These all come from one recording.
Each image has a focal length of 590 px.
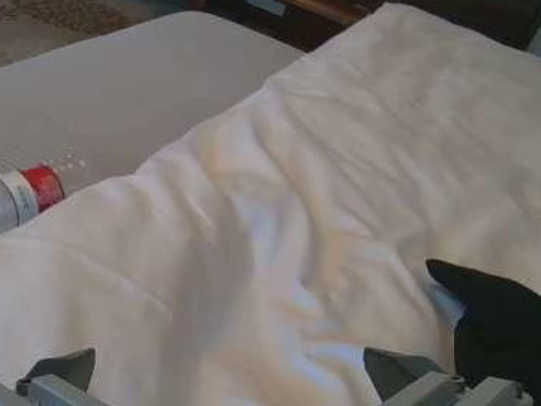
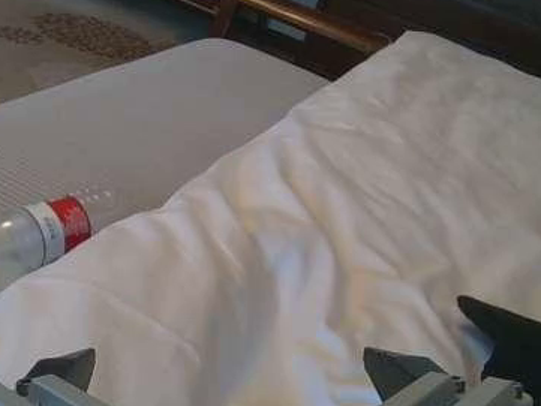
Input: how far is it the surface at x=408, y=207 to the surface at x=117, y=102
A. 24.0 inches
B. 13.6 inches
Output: A. 24.0 inches
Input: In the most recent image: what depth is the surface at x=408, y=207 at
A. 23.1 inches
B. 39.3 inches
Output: A. 23.1 inches
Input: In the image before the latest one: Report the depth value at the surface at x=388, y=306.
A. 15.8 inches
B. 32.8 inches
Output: A. 15.8 inches
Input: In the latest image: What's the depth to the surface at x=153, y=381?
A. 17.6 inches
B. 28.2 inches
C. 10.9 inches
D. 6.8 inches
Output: C. 10.9 inches
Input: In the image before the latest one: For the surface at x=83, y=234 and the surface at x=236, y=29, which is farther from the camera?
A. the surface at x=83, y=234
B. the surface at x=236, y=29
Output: B. the surface at x=236, y=29
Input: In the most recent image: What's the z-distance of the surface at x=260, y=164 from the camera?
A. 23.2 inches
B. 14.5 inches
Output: A. 23.2 inches
